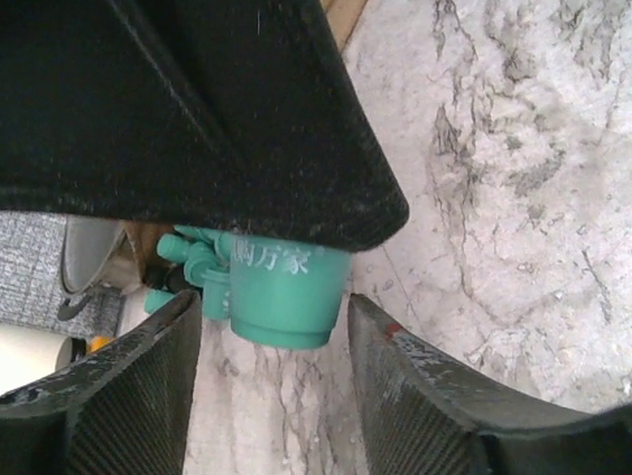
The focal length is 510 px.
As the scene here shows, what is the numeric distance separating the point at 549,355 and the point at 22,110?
9.56 inches

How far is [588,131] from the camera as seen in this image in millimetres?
268

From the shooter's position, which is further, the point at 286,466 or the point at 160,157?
the point at 286,466

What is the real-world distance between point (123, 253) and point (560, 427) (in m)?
0.541

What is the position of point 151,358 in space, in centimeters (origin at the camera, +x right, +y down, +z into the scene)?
(-3.1, 2.3, 9.5)

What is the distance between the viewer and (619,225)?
0.242m

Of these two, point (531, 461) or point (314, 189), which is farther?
point (314, 189)

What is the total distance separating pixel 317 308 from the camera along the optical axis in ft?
0.366

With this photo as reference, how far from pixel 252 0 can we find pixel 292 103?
0.017m

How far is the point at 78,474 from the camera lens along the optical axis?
0.062 metres

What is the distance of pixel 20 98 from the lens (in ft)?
0.230

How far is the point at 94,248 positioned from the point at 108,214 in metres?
0.605

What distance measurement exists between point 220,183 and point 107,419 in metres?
0.040

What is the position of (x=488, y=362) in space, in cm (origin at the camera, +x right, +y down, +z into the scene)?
(8.8, 6.4, 26.7)

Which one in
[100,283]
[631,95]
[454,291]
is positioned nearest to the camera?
[631,95]

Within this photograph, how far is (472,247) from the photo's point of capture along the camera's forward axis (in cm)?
29.6

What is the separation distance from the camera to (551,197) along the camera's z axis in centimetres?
27.1

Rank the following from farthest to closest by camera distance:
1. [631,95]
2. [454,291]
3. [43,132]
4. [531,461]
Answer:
[454,291]
[631,95]
[43,132]
[531,461]

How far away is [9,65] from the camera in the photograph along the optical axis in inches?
2.69

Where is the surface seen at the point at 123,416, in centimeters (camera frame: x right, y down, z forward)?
(-3.0, 2.8, 7.8)

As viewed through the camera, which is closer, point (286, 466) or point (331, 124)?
point (331, 124)

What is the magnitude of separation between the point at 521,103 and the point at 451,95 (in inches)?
2.13

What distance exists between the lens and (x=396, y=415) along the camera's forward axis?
87mm
